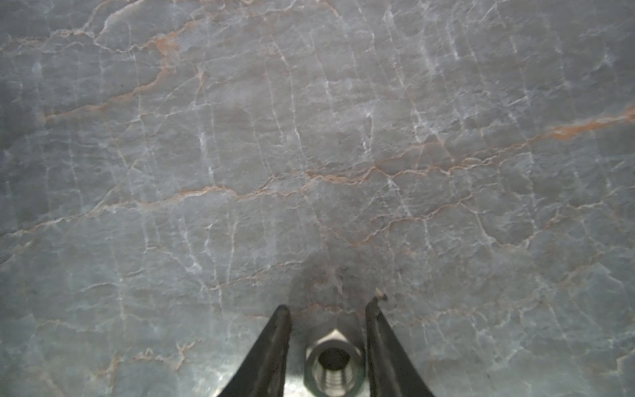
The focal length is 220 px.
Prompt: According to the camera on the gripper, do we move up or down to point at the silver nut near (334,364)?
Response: down

